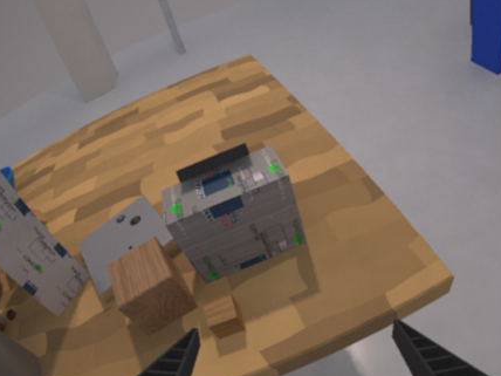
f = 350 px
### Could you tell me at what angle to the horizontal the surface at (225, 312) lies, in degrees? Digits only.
0

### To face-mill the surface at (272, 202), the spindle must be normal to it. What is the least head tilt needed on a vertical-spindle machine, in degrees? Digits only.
90

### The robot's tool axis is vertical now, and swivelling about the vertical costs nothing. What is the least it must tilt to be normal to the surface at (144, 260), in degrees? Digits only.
0

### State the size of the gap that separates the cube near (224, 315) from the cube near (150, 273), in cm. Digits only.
1.8

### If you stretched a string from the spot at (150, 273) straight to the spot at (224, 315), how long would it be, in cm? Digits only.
6.9

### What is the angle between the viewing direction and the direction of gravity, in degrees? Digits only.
50

